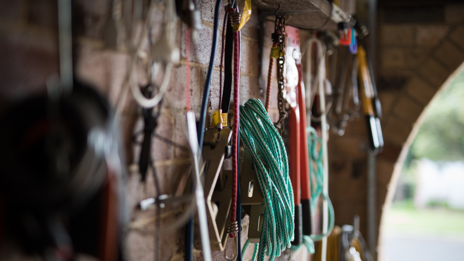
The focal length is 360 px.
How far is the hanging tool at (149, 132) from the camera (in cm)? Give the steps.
Edges: (147, 84), (144, 179)
Real span parallel to the image plane ≈ 18.4 cm
Apparent span = √((147 - 144)² + (179 - 84)²) = 95 px
Distance from the camera = focal length · real span / apparent span = 360 · 18.4 / 95 = 69.7 cm
